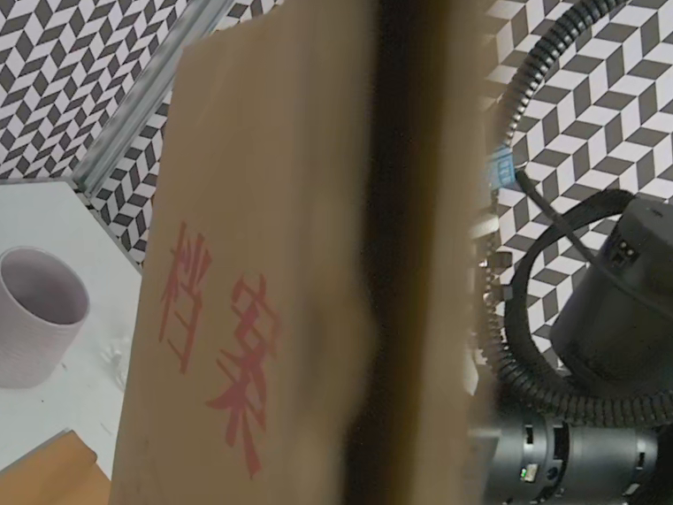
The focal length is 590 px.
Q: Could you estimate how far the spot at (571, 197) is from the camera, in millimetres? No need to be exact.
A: 711
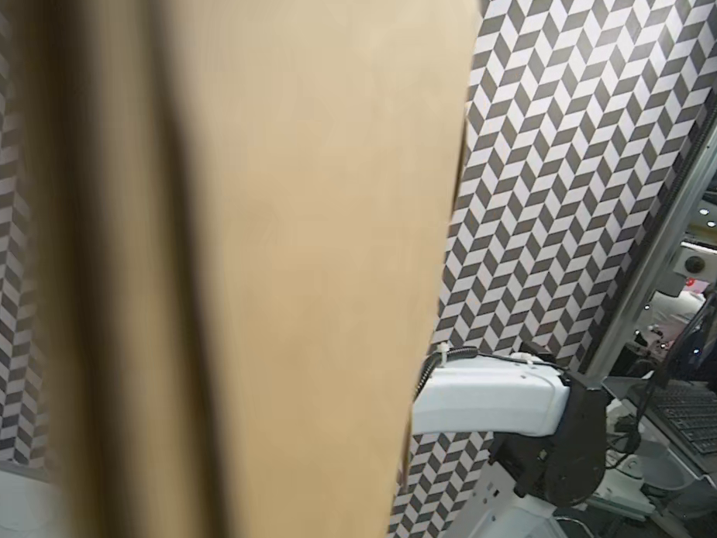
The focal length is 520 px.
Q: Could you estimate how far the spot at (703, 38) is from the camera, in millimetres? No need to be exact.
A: 764
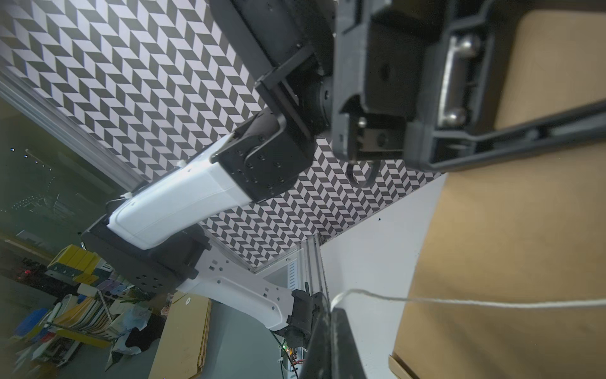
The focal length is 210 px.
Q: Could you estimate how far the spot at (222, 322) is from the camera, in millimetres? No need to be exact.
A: 667
